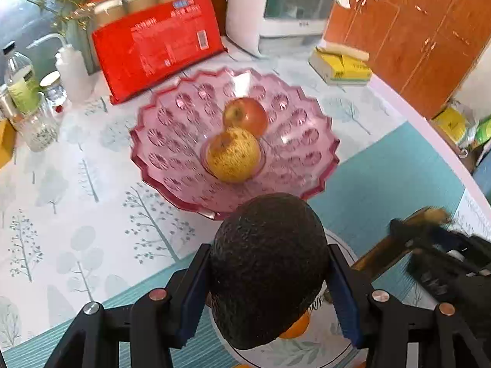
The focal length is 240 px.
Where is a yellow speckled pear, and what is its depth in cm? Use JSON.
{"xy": [233, 154], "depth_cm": 28.2}
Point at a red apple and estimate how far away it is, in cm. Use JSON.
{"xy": [246, 117], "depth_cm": 32.4}
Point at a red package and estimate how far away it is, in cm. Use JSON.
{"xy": [159, 44], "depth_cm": 35.3}
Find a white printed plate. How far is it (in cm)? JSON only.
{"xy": [306, 356], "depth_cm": 22.4}
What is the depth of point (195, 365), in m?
0.200
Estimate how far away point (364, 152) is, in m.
0.412
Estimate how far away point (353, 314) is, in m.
0.068
